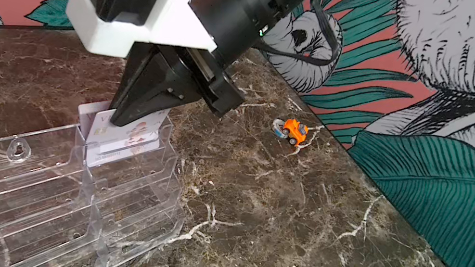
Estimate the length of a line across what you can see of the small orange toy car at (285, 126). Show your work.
Actual size ≈ 6.6 cm
Edge pixels: (275, 120), (305, 139)
Size in the image = √((305 - 275)² + (139 - 120)²) = 36 px
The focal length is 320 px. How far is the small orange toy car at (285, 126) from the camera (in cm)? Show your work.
Distance from the camera = focal length × actual size / size in the image = 320 × 6.6 / 36 = 58.7 cm
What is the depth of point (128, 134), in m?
0.331
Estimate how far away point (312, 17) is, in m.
0.749
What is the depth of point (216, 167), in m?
0.490
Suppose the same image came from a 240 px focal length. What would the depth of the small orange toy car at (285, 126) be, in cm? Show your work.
Distance from the camera = focal length × actual size / size in the image = 240 × 6.6 / 36 = 44.0 cm
